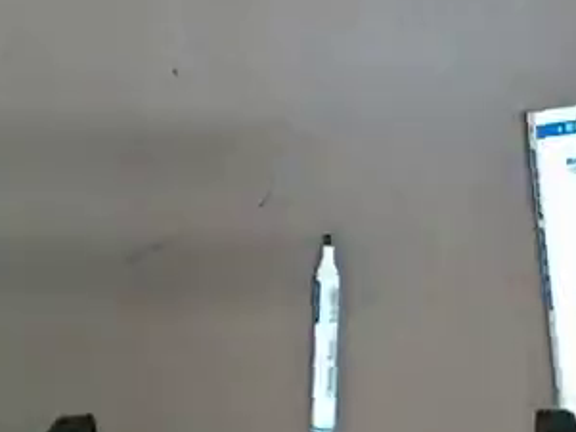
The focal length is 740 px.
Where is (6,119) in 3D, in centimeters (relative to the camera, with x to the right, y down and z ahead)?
(-17.6, -6.2, 48.3)

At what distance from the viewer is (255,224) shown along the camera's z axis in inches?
19.39

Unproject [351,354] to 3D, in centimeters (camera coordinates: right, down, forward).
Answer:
(4.3, 9.3, 50.6)

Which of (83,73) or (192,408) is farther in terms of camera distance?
(192,408)

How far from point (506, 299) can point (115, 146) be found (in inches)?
10.95

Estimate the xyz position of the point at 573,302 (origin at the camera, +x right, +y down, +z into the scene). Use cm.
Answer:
(19.3, 5.9, 49.1)

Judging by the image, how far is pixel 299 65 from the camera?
476 millimetres

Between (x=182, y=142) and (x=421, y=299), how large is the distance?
0.622ft

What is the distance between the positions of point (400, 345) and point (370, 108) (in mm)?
162

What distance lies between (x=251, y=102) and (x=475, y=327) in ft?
0.70

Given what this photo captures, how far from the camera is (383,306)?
50.1 cm

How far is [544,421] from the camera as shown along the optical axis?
0.445 ft

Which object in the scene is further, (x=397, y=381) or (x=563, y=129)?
(x=397, y=381)

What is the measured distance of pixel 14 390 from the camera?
51.1 centimetres

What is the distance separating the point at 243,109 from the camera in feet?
1.58

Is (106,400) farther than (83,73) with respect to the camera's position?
Yes

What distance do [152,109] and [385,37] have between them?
0.16 metres

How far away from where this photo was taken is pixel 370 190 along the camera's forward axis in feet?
1.60

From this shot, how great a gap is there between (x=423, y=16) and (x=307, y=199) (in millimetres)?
143

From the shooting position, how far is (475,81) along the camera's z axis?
0.48m

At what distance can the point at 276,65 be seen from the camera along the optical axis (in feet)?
1.56
